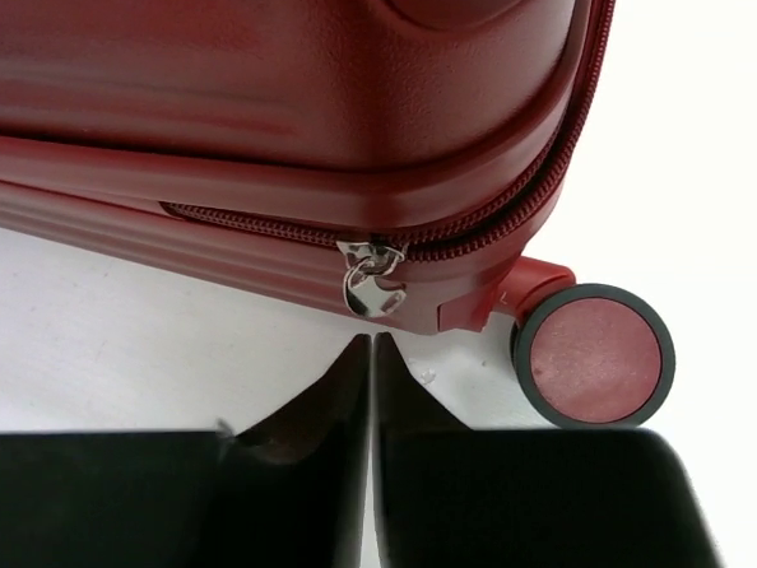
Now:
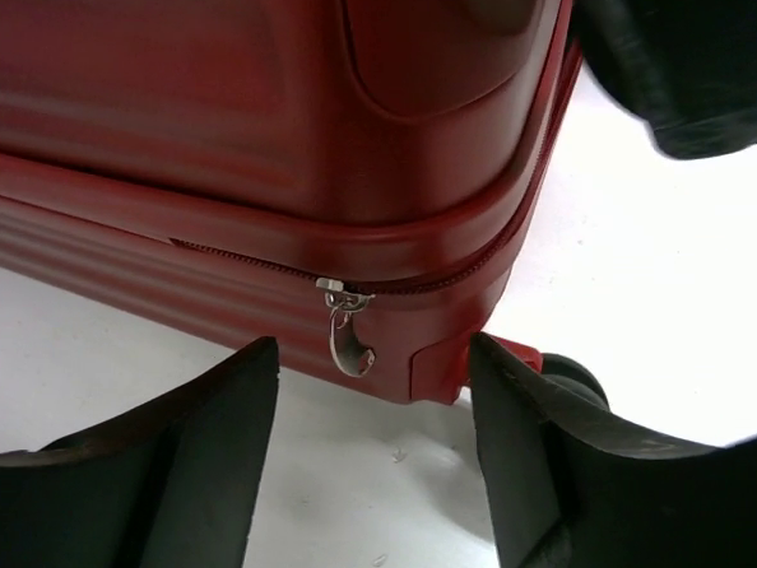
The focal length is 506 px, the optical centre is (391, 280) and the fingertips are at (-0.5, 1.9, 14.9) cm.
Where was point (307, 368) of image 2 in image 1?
[324, 307]
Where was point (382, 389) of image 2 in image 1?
[408, 324]
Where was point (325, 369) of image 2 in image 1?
[344, 309]
